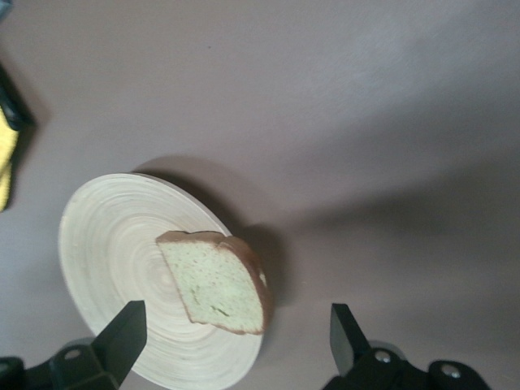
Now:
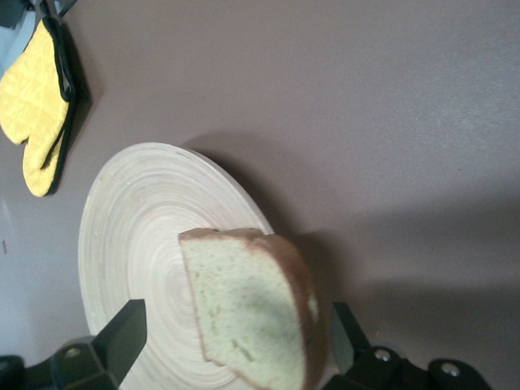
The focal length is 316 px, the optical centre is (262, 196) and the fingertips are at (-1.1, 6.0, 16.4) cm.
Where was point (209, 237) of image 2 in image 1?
[184, 241]
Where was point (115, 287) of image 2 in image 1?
[101, 283]
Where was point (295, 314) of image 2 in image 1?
[252, 284]
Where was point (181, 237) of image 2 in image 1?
[158, 241]
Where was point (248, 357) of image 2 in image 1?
[224, 315]
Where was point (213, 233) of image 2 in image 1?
[186, 237]
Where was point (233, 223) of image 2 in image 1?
[199, 227]
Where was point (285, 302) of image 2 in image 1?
[245, 278]
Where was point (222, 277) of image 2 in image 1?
[198, 266]
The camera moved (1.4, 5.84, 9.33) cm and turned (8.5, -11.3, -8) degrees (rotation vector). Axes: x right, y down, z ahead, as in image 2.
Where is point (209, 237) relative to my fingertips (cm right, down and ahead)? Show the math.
Match in image 1: (184, 241)
Lens distortion: small
Corrected for the turn = (184, 241) rotated by (-8.5, 11.3, 8) degrees = (238, 281)
Shift in y = 281 - 237 = 44 px
Pixels from centre = 281 - 196 = 85 px
Depth = (focal length · move down - pixels from centre · move ahead) / shift = (316 · 5.84 - 85 · 9.33) / 44 = (1845.44 - 793.05) / 44 = 1052.39 / 44 = 23.9 cm
Right of the camera = (x - centre x) · depth / focal length = (209 - 262) · 23.9 / 316 = -4.0 cm
Down from the camera = (y - centre y) · depth / focal length = (237 - 196) · 23.9 / 316 = 3.1 cm
Offset = (right, down, depth) - fingertips = (-4.0, 3.1, 23.9) - (-1.1, 6.0, 16.4) = (-2.9, -2.9, 7.5) cm
If I closed now, would that point be between the fingertips? no
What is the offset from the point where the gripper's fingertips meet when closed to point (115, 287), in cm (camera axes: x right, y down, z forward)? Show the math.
Match in image 1: (101, 283)
Lens distortion: small
Corrected for the turn = (101, 283) rotated by (-8.5, 11.3, 8) degrees = (155, 308)
Shift in x = 155 - 115 = 40 px
Pixels from centre = 155 - 262 = -107 px
Depth = (focal length · move right - pixels from centre · move ahead) / shift = (316 · 1.4 - (-107) · 9.33) / 40 = (442.4 - (-998.31)) / 40 = 1440.71 / 40 = 36.0 cm
Right of the camera ≈ -16.9 cm
Down from the camera ≈ 10.5 cm
Offset = (right, down, depth) - fingertips = (-16.9, 10.5, 36.0) - (-1.1, 6.0, 16.4) = (-15.8, 4.5, 19.6) cm
If I closed now, would that point be between the fingertips? no
